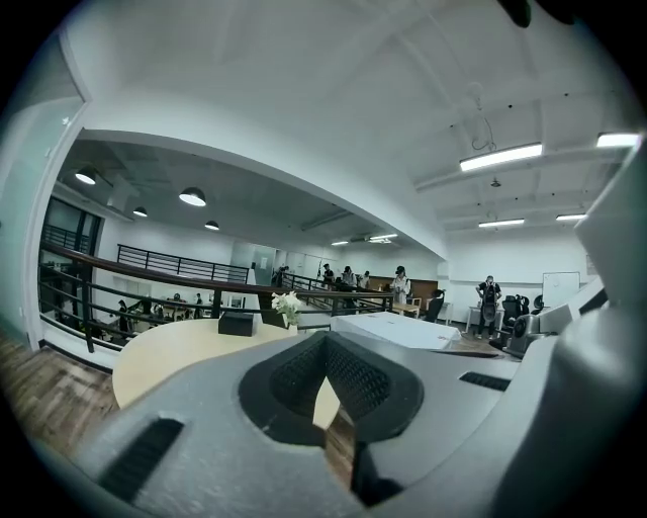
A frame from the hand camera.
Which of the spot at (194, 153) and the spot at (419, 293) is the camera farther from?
The spot at (419, 293).
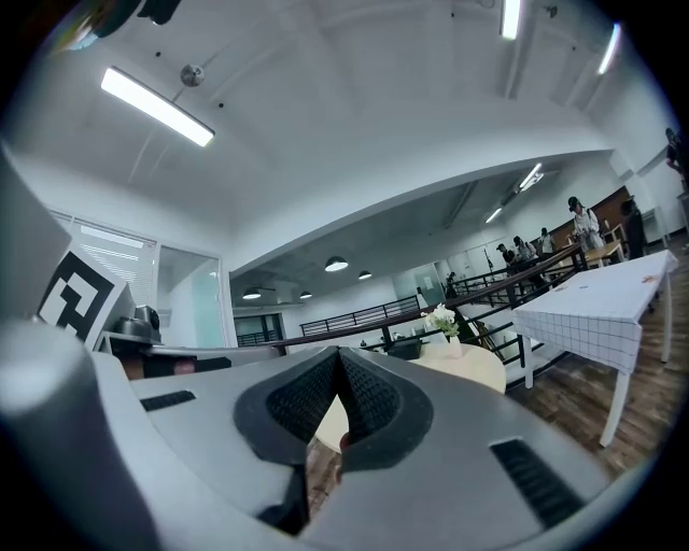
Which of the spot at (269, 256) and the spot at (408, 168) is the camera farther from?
The spot at (269, 256).
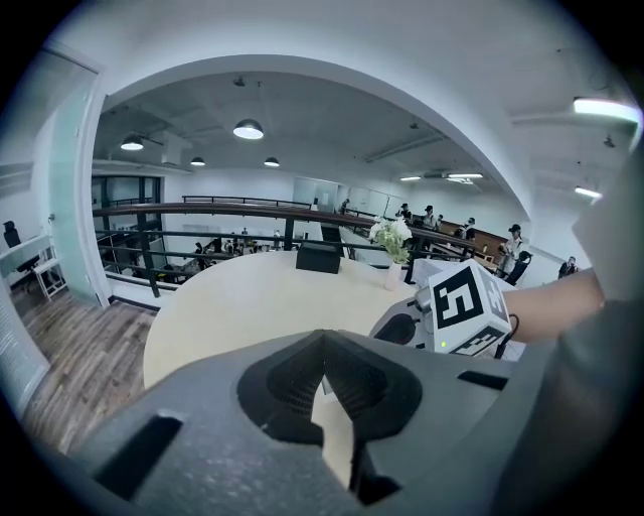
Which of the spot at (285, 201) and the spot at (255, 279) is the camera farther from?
The spot at (285, 201).
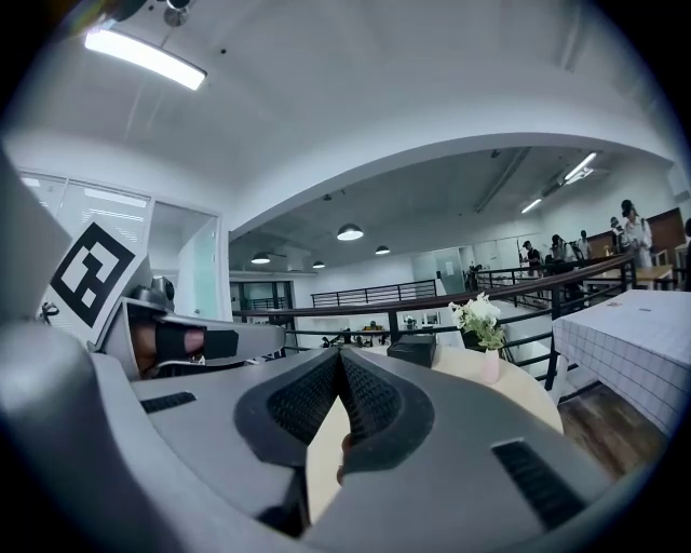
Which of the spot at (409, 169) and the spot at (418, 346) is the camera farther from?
The spot at (409, 169).
